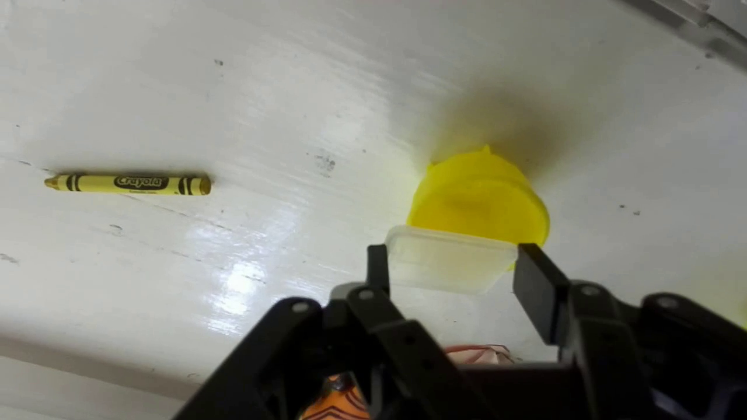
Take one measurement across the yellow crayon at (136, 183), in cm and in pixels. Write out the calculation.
Physical size: about 8.8 cm
Opposite edges: (44, 182), (212, 184)
Apparent size = sqrt((212 - 44)^2 + (184 - 182)^2) = 168 px
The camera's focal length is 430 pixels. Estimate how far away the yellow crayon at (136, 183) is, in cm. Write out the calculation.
Depth = focal length * physical size / apparent size = 430 * 8.8 / 168 = 22.5 cm
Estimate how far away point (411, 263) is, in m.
0.17
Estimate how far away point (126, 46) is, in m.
0.17
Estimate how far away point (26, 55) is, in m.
0.18
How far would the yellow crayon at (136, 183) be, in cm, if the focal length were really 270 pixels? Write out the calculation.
Depth = focal length * physical size / apparent size = 270 * 8.8 / 168 = 14.1 cm
